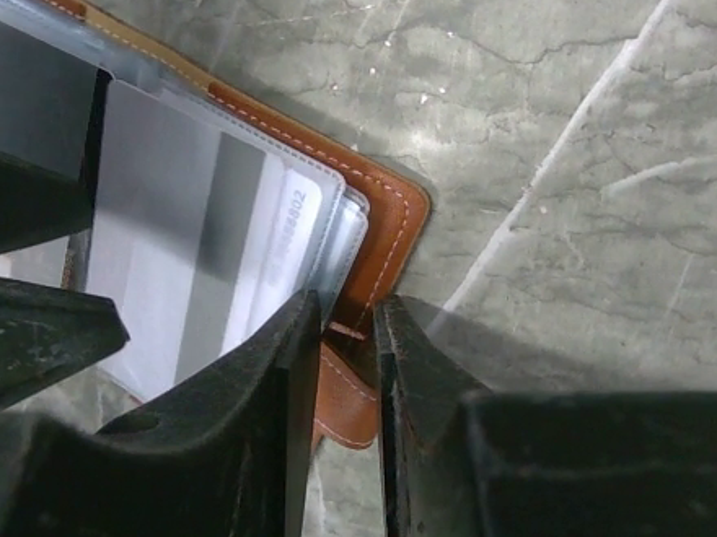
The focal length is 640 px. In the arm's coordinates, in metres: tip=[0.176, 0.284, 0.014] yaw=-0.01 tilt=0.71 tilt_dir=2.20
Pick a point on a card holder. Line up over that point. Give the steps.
Card holder: pixel (346, 412)
Going straight down, the gripper lands at: (360, 299)
Error right in the picture ≈ -0.005 m
Error up in the picture ≈ -0.033 m
Picture right, in the arm's axes = (cos(yaw), sin(yaw)) = (cos(-0.01), sin(-0.01)) = (1.000, -0.010)
Picture up, in the arm's axes = (-sin(yaw), cos(yaw)) = (0.010, 1.000)
Move = error right · picture right + error up · picture up = -0.005 · (1.000, -0.010) + (-0.033) · (0.010, 1.000) = (-0.005, -0.033) m
Target = tip + move = (0.176, 0.284) + (-0.005, -0.033) = (0.171, 0.251) m
Length of the move = √((-0.005)² + (-0.033)²) = 0.033 m
Lined up to begin with (within 0.02 m)? 0.033 ≥ 0.02, so no
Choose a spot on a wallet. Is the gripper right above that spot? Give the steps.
Wallet: pixel (233, 209)
Going straight down, the gripper lands at: (360, 299)
Error right in the picture ≈ -0.028 m
Error up in the picture ≈ 0.021 m
Picture right, in the arm's axes = (cos(yaw), sin(yaw)) = (cos(-0.01), sin(-0.01)) = (1.000, -0.010)
Picture up, in the arm's axes = (-sin(yaw), cos(yaw)) = (0.010, 1.000)
Move = error right · picture right + error up · picture up = -0.028 · (1.000, -0.010) + 0.021 · (0.010, 1.000) = (-0.028, 0.021) m
Target = tip + move = (0.176, 0.284) + (-0.028, 0.021) = (0.148, 0.305) m
Length of the move = √((-0.028)² + 0.021²) = 0.035 m
Lined up (within 0.02 m)? 0.035 ≥ 0.02, so no
